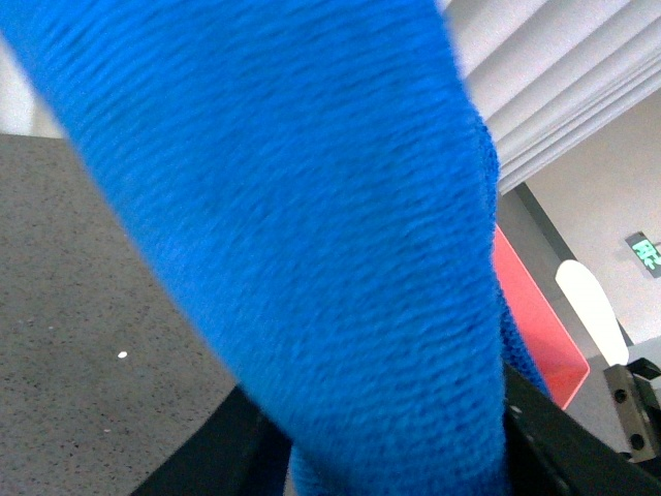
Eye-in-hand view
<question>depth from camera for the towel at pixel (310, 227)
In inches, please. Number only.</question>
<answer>2.4</answer>
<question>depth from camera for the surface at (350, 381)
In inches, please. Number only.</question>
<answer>2.4</answer>
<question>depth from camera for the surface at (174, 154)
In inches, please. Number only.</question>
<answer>2.4</answer>
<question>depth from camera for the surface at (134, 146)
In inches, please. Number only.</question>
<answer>2.4</answer>
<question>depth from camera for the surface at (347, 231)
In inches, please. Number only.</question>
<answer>2.4</answer>
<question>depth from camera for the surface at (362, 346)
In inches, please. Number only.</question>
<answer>2.4</answer>
